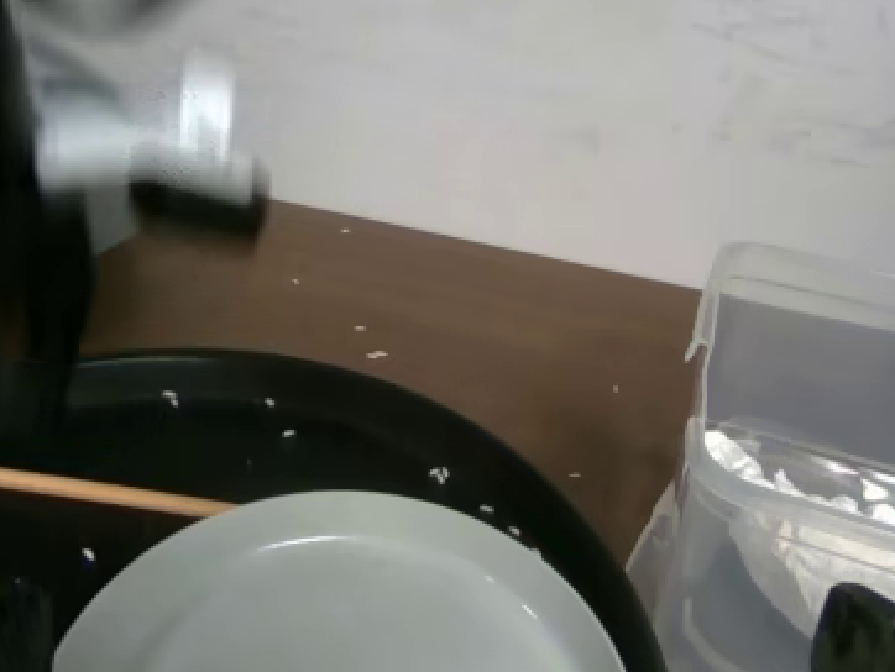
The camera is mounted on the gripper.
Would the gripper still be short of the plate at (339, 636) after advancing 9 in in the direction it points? Nope
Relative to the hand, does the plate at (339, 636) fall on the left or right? left
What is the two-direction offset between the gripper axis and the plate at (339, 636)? Left 1.3 in, down 5.9 in
